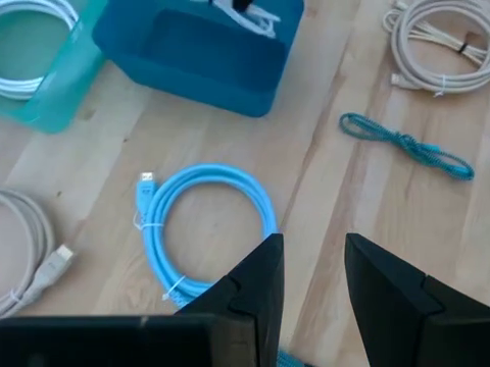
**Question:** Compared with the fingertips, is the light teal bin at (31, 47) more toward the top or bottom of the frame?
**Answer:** top

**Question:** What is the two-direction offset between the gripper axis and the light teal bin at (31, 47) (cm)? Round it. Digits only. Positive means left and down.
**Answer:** 30, -8

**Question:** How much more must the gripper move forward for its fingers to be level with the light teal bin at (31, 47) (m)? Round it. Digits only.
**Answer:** 0.31

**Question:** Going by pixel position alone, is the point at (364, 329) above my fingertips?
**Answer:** no

